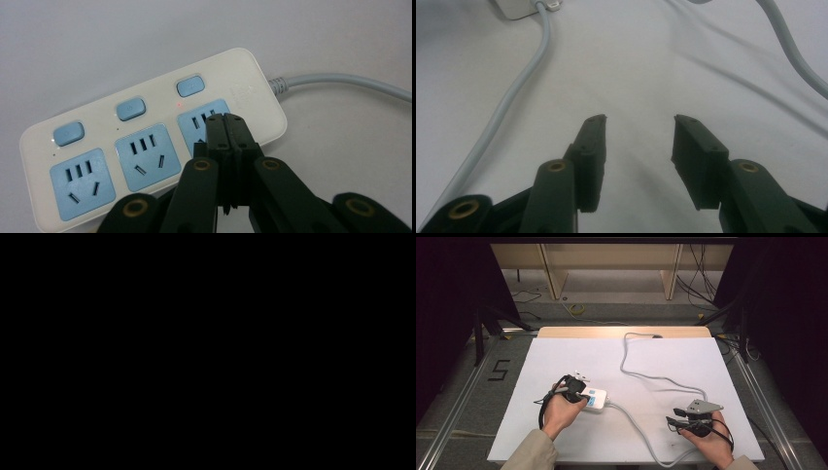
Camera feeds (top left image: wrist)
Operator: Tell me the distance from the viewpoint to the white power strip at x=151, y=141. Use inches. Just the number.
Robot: 5.3
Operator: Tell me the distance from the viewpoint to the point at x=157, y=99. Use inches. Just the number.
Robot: 5.5
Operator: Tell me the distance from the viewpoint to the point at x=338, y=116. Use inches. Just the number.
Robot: 6.7
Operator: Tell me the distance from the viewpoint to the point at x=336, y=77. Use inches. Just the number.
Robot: 6.3
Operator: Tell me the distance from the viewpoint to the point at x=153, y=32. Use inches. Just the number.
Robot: 7.4
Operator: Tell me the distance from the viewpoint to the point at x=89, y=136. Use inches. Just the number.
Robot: 5.3
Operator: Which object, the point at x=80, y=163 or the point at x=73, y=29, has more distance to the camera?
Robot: point at x=73, y=29
